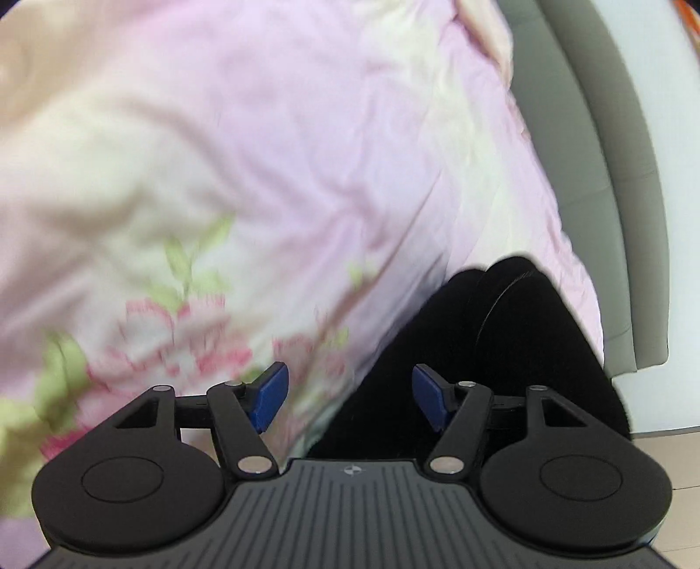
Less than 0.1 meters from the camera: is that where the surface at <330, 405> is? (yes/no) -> No
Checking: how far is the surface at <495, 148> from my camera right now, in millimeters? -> 528 millimeters
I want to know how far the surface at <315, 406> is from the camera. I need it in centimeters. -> 21.9 centimeters
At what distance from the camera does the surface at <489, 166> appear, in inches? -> 19.4 inches
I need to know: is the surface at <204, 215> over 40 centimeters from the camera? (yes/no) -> No
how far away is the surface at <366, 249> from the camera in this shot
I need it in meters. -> 0.264 meters
